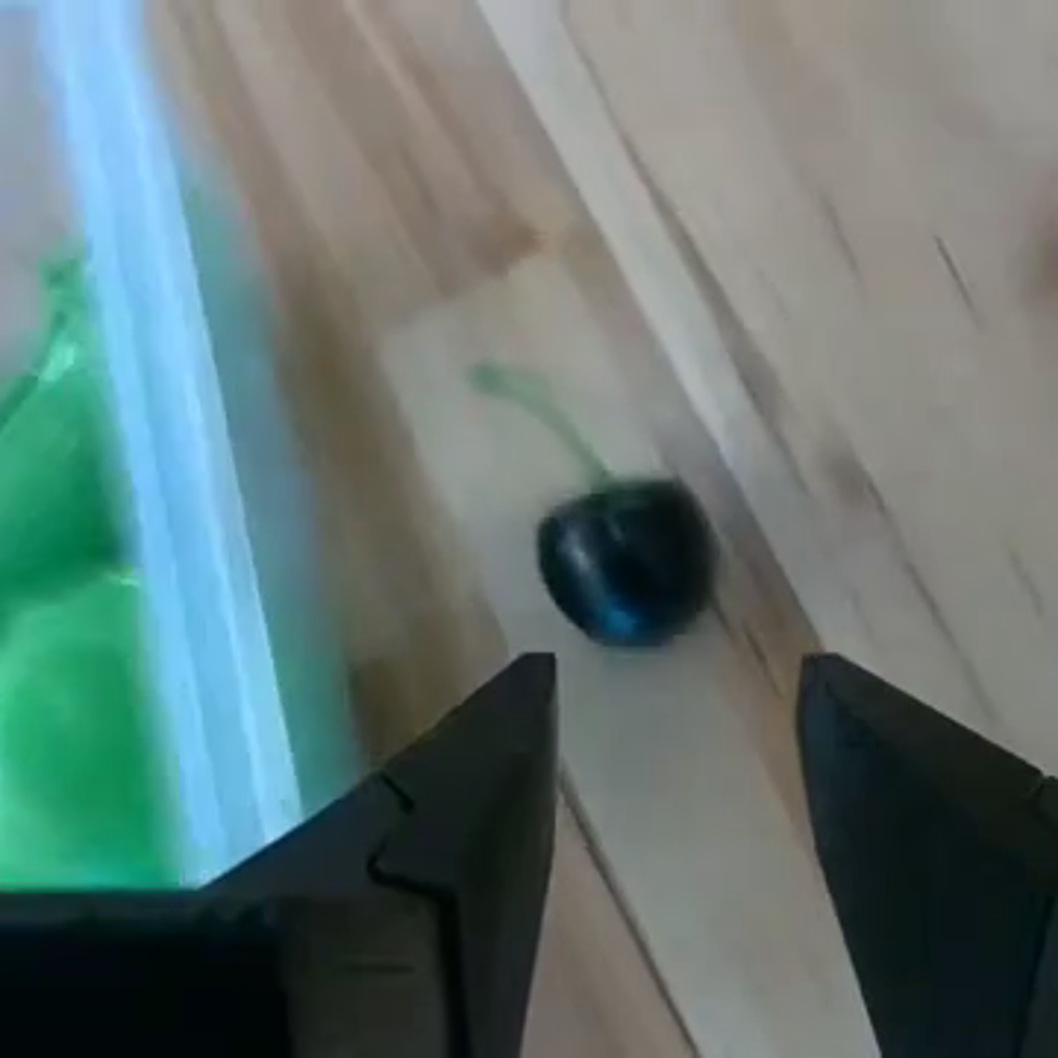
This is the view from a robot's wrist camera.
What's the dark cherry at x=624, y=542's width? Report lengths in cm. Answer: 2.6 centimeters.
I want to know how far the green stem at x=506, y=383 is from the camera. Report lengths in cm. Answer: 15.7 centimeters.
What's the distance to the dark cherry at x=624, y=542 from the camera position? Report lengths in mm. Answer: 137 millimeters.
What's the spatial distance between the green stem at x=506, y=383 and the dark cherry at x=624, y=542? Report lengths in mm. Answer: 38 millimeters.
